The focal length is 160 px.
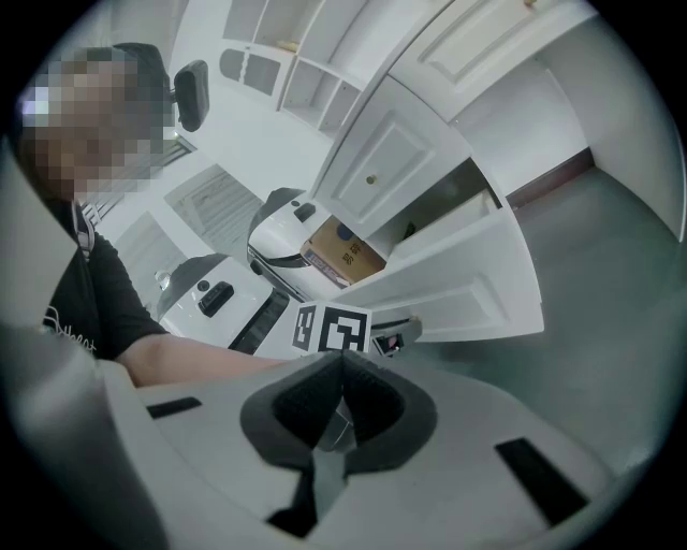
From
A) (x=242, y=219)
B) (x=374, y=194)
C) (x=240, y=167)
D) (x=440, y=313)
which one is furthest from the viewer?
(x=242, y=219)

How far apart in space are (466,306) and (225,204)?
3441 millimetres

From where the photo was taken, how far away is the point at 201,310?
52.2 cm

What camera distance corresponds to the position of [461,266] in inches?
6.42

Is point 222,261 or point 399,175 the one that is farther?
point 222,261

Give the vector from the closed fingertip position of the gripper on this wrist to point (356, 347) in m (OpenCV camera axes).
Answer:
(0.022, 0.026, 0.058)

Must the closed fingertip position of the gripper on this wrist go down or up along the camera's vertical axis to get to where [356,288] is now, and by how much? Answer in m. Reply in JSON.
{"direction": "up", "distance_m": 0.026}

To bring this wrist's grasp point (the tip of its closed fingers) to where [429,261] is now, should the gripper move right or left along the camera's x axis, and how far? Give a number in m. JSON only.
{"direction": "right", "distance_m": 0.111}

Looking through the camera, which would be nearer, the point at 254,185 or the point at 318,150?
the point at 318,150

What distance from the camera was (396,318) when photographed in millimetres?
301

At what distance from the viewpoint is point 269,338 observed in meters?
0.617

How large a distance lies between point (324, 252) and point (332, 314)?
0.445m

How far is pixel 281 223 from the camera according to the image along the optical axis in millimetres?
853

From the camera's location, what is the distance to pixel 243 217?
9.858ft

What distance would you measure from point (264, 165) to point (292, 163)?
0.362 meters

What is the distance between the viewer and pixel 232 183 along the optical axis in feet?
7.200

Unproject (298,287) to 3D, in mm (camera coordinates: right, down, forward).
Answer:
(-273, 83, 983)

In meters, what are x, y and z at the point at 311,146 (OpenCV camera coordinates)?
(-0.213, -0.870, 0.933)

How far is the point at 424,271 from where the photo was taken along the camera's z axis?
195 millimetres

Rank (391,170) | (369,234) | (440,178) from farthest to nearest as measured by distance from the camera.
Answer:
(369,234) > (391,170) > (440,178)

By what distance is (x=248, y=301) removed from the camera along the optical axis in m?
0.654

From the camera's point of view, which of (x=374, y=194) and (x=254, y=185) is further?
(x=254, y=185)

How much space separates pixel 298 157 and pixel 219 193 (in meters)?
2.065

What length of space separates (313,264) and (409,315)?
1.648 feet

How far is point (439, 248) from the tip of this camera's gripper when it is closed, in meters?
0.153

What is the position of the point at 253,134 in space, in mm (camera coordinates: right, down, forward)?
(-758, -1184, 1024)

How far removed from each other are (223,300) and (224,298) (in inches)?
0.40
